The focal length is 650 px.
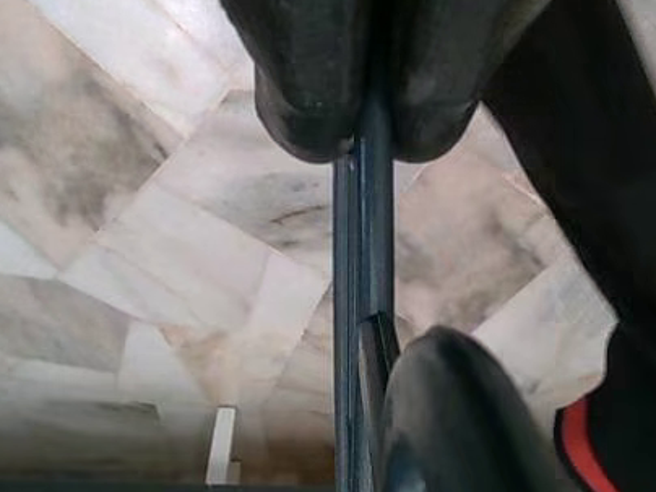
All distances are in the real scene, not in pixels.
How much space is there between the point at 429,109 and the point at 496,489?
4.6cm

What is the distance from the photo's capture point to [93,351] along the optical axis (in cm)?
127.0

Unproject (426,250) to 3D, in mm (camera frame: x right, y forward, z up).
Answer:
(159, 1064, -5)

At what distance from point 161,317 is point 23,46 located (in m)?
0.54

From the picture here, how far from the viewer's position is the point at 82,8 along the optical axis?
0.78m

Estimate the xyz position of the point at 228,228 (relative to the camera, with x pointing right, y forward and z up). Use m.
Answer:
(-0.158, 1.041, 0.031)

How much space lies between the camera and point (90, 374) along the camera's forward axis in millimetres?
1323

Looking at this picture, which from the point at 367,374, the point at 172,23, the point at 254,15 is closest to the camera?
the point at 254,15

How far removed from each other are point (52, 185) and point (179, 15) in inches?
13.94

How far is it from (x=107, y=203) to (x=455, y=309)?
0.61 m

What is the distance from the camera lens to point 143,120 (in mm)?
898

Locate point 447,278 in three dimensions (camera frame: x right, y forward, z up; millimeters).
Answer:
(201, 1110, -52)

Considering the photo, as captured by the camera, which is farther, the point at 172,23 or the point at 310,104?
the point at 172,23

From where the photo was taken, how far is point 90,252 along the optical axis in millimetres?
1080

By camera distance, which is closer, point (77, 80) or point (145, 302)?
point (77, 80)

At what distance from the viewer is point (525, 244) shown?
105.2cm

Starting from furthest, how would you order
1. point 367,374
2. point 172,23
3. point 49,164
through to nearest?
point 49,164 → point 172,23 → point 367,374

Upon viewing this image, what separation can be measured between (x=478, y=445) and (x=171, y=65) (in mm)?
850

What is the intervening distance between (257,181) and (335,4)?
92.0 centimetres

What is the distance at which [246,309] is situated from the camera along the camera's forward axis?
118.5cm

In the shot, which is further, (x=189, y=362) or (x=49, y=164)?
(x=189, y=362)

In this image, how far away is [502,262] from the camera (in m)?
1.08

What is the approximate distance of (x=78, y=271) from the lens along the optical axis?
1.11 meters
